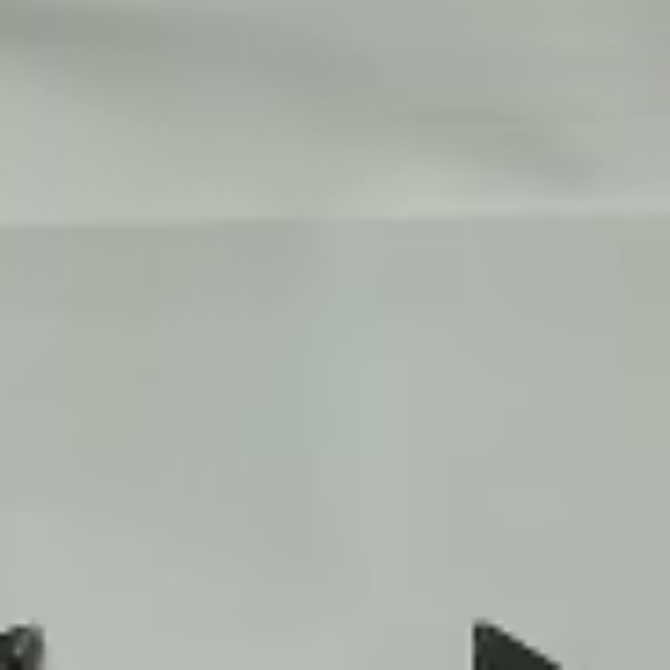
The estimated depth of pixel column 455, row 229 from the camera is 31 cm.
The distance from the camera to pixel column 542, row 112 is 31 cm.
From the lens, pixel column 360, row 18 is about 31 cm away.
